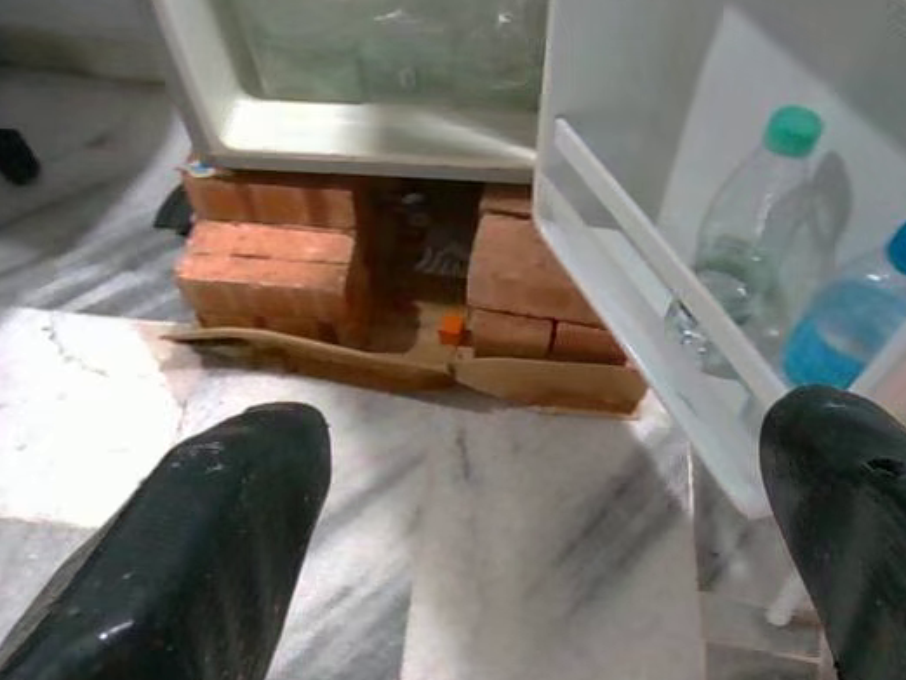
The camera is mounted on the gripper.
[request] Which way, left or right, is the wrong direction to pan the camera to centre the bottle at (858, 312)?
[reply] left
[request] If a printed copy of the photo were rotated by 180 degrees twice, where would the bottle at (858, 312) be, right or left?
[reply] right
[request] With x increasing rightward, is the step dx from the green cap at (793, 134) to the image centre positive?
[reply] no
